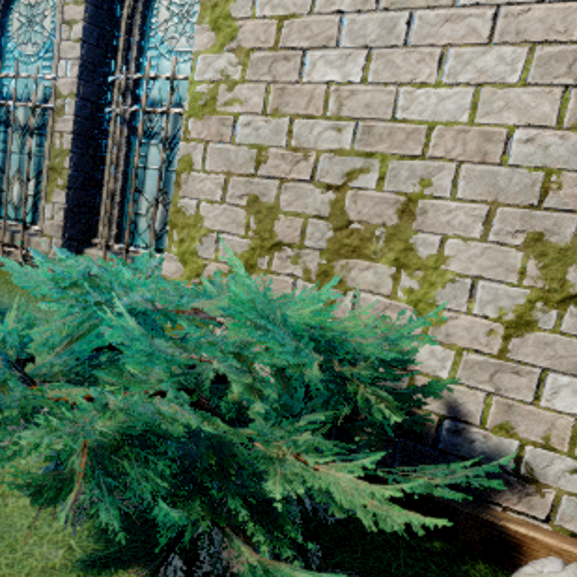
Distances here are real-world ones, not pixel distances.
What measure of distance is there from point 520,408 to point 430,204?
114 cm

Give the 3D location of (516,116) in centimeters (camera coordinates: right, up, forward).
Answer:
(108, 83, 320)

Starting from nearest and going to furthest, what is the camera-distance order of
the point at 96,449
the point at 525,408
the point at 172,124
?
the point at 96,449, the point at 525,408, the point at 172,124

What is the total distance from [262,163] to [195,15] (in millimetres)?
4767

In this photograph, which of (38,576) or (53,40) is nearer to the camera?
(38,576)

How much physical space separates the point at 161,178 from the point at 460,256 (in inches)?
199

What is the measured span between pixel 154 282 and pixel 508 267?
186 centimetres

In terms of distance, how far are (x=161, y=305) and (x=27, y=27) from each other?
807cm

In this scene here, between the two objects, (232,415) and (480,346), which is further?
(480,346)

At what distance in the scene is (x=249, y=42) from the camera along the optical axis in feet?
12.6

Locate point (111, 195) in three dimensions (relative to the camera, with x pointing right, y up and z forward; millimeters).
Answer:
(-2449, 1261, 7935)

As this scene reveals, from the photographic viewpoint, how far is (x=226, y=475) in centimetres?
224

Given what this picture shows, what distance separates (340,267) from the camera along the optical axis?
11.8 feet

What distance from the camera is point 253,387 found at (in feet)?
8.33

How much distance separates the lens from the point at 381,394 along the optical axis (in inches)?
108

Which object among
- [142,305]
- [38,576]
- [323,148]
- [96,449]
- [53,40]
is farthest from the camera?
[53,40]

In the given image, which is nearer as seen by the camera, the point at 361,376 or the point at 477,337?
the point at 361,376

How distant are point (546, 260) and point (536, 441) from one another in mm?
902

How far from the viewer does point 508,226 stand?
3224mm

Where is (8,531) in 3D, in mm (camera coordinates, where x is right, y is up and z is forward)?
(-1434, -1245, 2808)

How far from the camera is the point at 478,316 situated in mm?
3295

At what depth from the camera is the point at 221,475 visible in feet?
7.33

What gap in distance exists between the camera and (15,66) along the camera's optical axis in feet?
28.3
